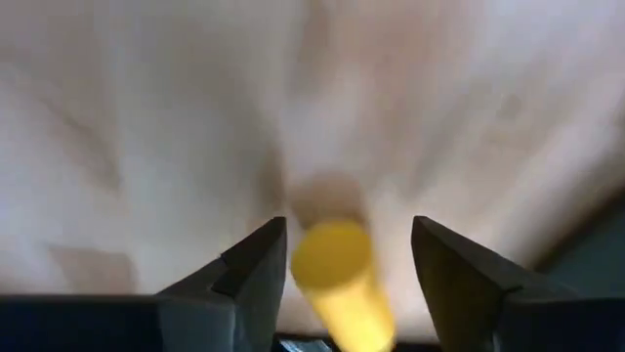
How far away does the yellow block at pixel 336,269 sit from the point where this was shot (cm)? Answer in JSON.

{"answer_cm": 10.4}

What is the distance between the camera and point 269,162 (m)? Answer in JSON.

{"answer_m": 0.103}

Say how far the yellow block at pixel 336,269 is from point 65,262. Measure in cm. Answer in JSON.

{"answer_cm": 11.8}

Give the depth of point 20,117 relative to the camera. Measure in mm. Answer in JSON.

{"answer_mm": 88}

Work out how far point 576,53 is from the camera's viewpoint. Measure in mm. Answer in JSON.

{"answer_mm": 83}

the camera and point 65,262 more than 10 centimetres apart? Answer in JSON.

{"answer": true}

